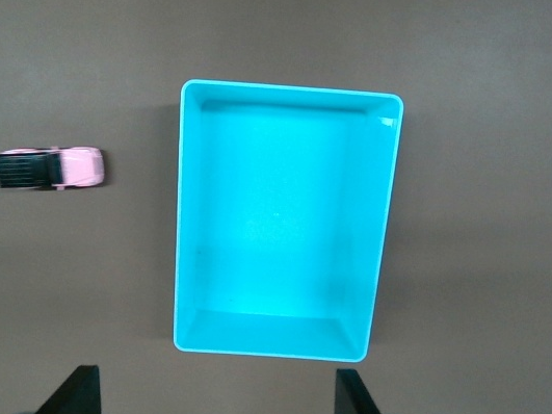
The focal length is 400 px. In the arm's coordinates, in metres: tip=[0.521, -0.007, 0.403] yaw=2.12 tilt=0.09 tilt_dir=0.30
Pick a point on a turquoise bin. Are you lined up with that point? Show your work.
Turquoise bin: at (285, 166)
Where the gripper would land: (243, 217)
Gap right in the picture ~ 0.057 m
Gap up in the picture ~ 0.068 m
Picture right, in the arm's axes = (cos(yaw), sin(yaw)) = (cos(2.12), sin(2.12)) = (-0.522, 0.853)
Picture up, in the arm's axes = (-sin(yaw), cos(yaw)) = (-0.853, -0.522)
Move = gap right * picture right + gap up * picture up = 0.057 * (-0.522, 0.853) + 0.068 * (-0.853, -0.522) = (-0.088, 0.013) m
Goal = tip + move = (0.521, -0.007) + (-0.088, 0.013) = (0.433, 0.006) m
Distance to move = sqrt((-0.088)**2 + 0.013**2) = 0.089 m
Lined up (within 0.02 m)? 0.089 >= 0.02, so no
